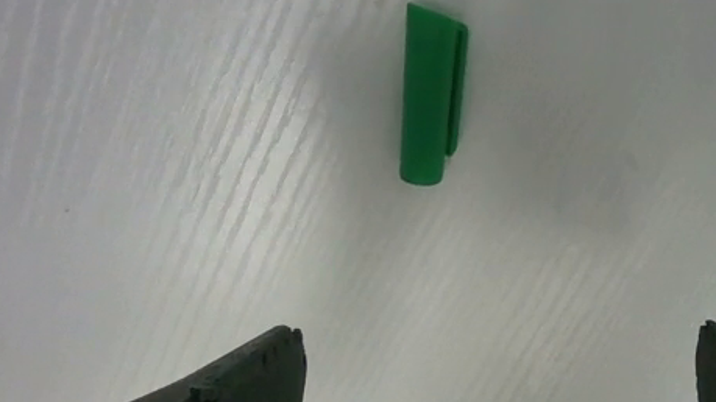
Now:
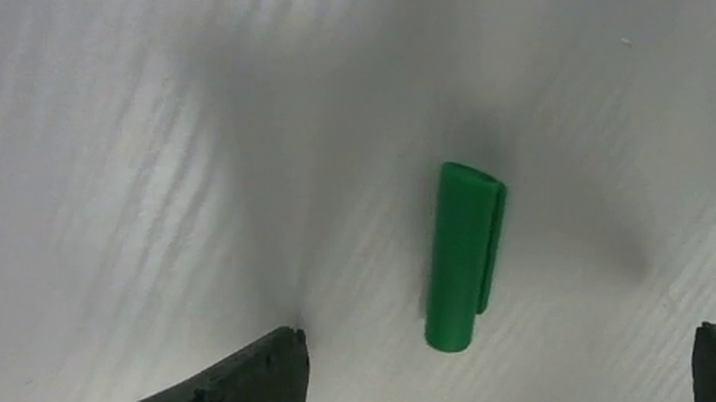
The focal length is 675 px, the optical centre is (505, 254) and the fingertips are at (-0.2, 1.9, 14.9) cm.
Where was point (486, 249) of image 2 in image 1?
[451, 87]
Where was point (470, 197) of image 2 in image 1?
[433, 30]
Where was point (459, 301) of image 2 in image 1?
[427, 136]
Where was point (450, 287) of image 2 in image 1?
[417, 120]
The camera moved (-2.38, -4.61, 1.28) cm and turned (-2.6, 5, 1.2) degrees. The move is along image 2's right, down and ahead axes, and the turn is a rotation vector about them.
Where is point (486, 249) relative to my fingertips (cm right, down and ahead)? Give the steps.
Match in image 1: (451, 87)
Lens distortion: small
Corrected for the turn = (451, 87) rotated by (2.6, -5, -1.2) degrees = (386, 54)
Parallax in y = 54 − 249 = -195 px
Pixels from centre = 54 − 254 = -200 px
Depth = (focal length × move down − pixels from centre × move ahead) / parallax = (675 × (-4.61) − (-200) × 1.28) / (-195) = (-3111.75 − (-256)) / (-195) = -2855.75 / (-195) = 14.6 cm
Right of the camera = (x − centre x) × depth / focal length = (486 − 505) × 14.6 / 675 = -0.4 cm
Down from the camera = (y − centre y) × depth / focal length = (249 − 254) × 14.6 / 675 = -0.1 cm
From the fingertips = (right, down, depth) − fingertips = (-0.4, -0.1, 14.6) − (-0.2, 1.9, 14.9) = (-0.2, -2.0, -0.3) cm
Would closing now pinch that exact spot? maybe
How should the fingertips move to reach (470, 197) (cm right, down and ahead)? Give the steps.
Match in image 1: (433, 30)
Lens distortion: small
Corrected for the turn = (433, 30) rotated by (2.6, -5, -1.2) degrees = (366, -6)
Parallax in y = -6 − 197 = -203 px
Pixels from centre = -6 − 254 = -260 px
Depth = (focal length × move down − pixels from centre × move ahead) / parallax = (675 × (-4.61) − (-260) × 1.28) / (-203) = (-3111.75 − (-332.8)) / (-203) = -2778.95 / (-203) = 13.7 cm
Right of the camera = (x − centre x) × depth / focal length = (470 − 505) × 13.7 / 675 = -0.7 cm
Down from the camera = (y − centre y) × depth / focal length = (197 − 254) × 13.7 / 675 = -1.2 cm
From the fingertips = (right, down, depth) − fingertips = (-0.7, -1.2, 13.7) − (-0.2, 1.9, 14.9) = (-0.5, -3.1, -1.2) cm
Would closing now pinch that exact spot? no
